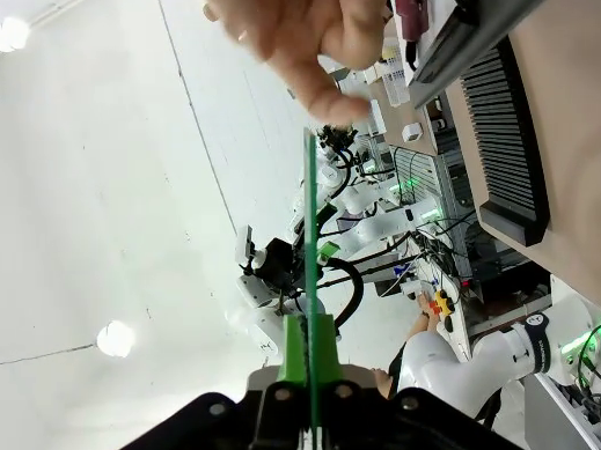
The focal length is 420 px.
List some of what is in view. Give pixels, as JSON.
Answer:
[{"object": "PCB", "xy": [310, 227]}]

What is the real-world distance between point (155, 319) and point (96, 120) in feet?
7.24

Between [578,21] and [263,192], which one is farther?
[263,192]

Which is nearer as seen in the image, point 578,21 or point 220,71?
point 578,21

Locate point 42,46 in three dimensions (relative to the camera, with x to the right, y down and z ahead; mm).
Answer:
(-2645, -1829, 3424)

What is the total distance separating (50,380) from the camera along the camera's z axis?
3.51 metres

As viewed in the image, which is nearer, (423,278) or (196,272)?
(423,278)

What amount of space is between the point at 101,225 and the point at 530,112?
13.831 feet

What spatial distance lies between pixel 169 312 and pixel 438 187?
11.408 feet

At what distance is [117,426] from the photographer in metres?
3.37

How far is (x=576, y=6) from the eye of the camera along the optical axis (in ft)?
1.03

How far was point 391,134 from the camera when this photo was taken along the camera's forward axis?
2.21 m

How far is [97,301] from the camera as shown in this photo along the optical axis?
4.19 meters

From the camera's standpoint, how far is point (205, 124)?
383.2 centimetres

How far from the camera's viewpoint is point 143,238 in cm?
407.3

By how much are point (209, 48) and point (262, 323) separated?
3.51 meters

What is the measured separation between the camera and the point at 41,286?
3777 mm

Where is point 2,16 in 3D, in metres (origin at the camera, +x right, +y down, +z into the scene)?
(-2.928, -2.055, 2.980)
